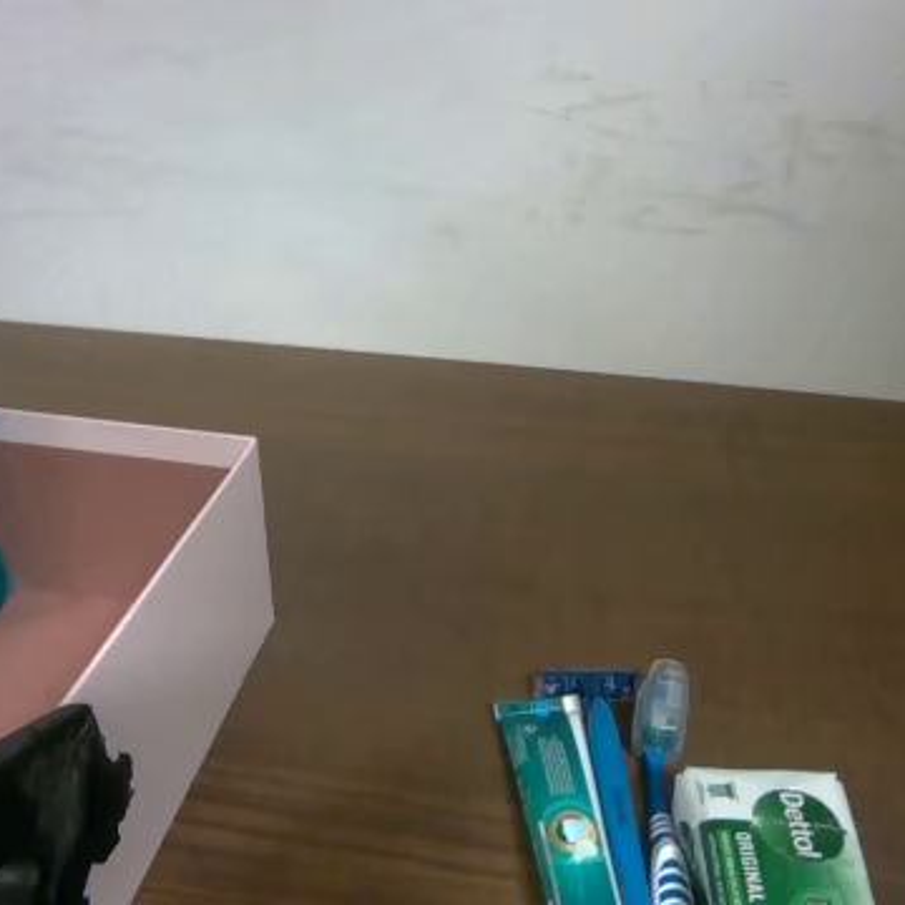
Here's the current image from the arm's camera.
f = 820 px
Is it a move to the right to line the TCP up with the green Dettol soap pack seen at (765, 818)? Yes.
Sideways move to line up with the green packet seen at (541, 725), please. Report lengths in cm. right: 1.5
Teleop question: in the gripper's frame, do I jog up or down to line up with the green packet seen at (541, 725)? down
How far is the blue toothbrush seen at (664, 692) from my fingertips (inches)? 9.0
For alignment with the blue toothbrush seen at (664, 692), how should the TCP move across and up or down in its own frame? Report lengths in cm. right: 6.2; down: 13.9
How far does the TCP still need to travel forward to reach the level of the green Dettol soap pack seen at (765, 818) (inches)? 4.3
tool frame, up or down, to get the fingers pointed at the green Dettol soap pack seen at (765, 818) down
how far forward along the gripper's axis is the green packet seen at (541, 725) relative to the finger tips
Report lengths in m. 0.163
